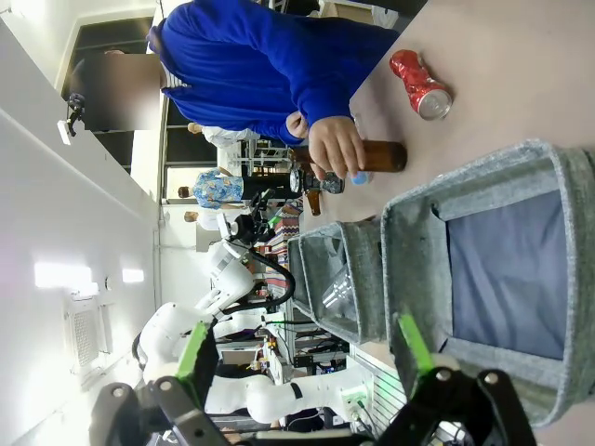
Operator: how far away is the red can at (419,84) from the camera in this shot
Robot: 16.0 inches.
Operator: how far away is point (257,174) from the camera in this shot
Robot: 171.6 inches.
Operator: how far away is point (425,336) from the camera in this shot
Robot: 17.1 inches.
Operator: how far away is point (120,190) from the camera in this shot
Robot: 145.6 inches.
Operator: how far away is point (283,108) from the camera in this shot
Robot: 34.4 inches.
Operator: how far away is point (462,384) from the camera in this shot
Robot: 3.7 inches.
